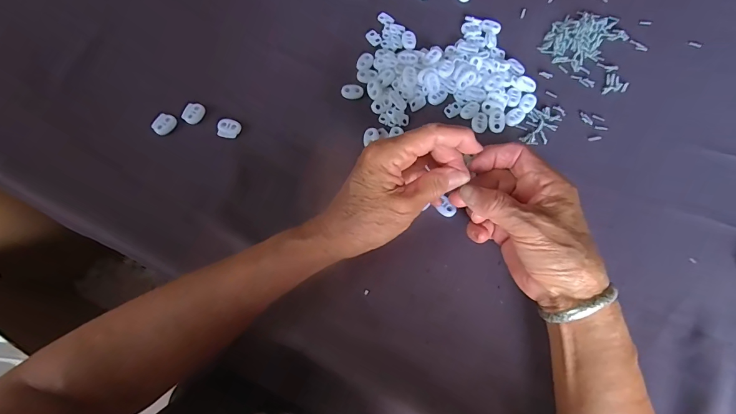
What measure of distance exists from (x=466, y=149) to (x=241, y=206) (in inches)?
8.24

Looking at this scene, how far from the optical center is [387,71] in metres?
0.38

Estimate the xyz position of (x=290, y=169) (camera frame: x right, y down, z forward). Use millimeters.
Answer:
(-78, -38, 364)

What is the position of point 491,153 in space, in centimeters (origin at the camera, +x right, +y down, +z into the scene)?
(10.0, -4.3, 29.1)

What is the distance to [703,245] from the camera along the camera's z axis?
333 millimetres

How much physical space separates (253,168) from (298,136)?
0.184 feet

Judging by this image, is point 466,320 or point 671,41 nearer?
point 466,320

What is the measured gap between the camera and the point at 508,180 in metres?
0.29

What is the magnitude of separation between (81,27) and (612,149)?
0.58m

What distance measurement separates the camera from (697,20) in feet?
1.39

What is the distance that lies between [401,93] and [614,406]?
1.016 feet

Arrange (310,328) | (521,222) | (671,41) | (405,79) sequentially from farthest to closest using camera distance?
1. (671,41)
2. (405,79)
3. (310,328)
4. (521,222)

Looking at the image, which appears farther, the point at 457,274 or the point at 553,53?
the point at 553,53

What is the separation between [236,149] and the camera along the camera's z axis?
35.2 centimetres

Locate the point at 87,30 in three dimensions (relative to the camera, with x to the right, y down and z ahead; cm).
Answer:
(-31.1, -19.5, 40.0)

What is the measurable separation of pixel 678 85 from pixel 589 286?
0.30 meters

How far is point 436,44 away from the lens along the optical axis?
39.8 cm

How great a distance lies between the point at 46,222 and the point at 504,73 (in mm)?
763

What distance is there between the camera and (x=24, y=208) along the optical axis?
0.59m

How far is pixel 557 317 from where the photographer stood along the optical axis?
0.839 ft

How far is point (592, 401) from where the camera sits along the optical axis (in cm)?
24.3

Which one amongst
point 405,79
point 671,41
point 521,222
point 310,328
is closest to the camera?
point 521,222

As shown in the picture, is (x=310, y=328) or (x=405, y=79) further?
(x=405, y=79)
